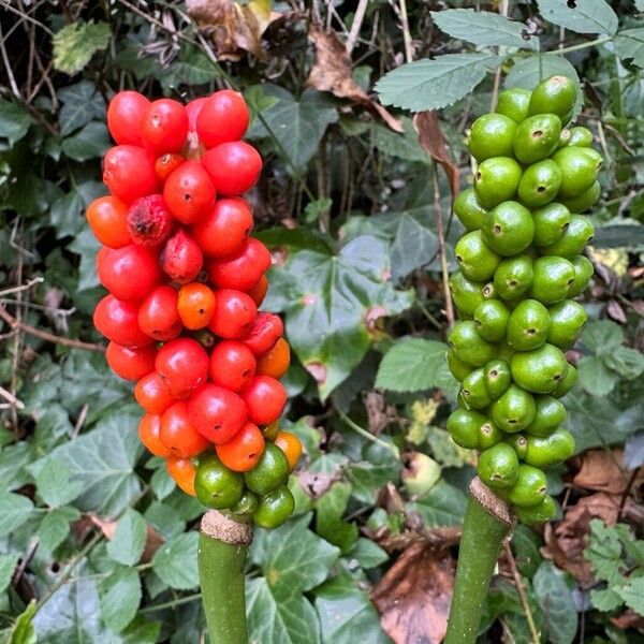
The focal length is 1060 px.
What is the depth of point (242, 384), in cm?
17.7
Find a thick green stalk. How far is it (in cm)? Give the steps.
Position in the image: (223, 576)
Opposite edges: (219, 512), (227, 643)
Apparent span = √((227 - 219)² + (643 - 512)²) = 131 px
Actual span ≈ 2.4 cm
Distance = focal length × actual span / apparent span = 1060 × 2.4 / 131 = 19.4 cm
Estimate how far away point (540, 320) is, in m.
0.171
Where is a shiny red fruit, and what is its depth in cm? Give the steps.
Position in the image: (128, 272)
Opposite edges: (97, 262), (160, 280)
Apparent span = √((160 - 97)² + (280 - 262)²) = 66 px
Actual span ≈ 1.0 cm
Distance = focal length × actual span / apparent span = 1060 × 1.0 / 66 = 16.1 cm
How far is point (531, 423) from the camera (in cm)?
18.1
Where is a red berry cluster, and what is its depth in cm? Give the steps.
Position in the image: (187, 280)
Opposite edges: (164, 100), (193, 493)
Apparent span = √((193 - 164)² + (493 - 100)²) = 394 px
Actual span ≈ 6.3 cm
Distance = focal length × actual span / apparent span = 1060 × 6.3 / 394 = 16.9 cm
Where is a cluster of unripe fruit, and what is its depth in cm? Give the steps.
Position in the image: (522, 289)
Opposite edges: (518, 517), (541, 83)
Apparent span = √((541 - 518)² + (517 - 83)²) = 435 px
Actual span ≈ 7.2 cm
Distance = focal length × actual span / apparent span = 1060 × 7.2 / 435 = 17.5 cm
